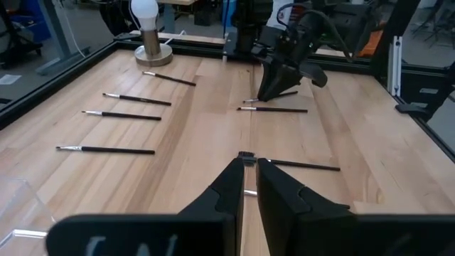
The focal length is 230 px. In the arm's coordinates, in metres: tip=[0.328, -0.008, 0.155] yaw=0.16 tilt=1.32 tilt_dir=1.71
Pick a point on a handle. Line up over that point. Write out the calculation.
Handle: pixel (86, 148)
Going straight down, the gripper lands: below the picture
Error right in the picture ≈ -0.209 m
Error up in the picture ≈ 0.182 m
Picture right, in the arm's axes = (cos(yaw), sin(yaw)) = (cos(0.16), sin(0.16)) = (0.987, 0.159)
Picture up, in the arm's axes = (-sin(yaw), cos(yaw)) = (-0.159, 0.987)
Move = error right × picture right + error up × picture up = -0.209 × (0.987, 0.159) + 0.182 × (-0.159, 0.987) = (-0.235, 0.146) m
Goal = tip + move = (0.328, -0.008) + (-0.235, 0.146) = (0.093, 0.138) m
Distance to move = √((-0.235)² + 0.146²) = 0.277 m
Already lined up (within 0.02 m)? 0.277 ≥ 0.02, so no
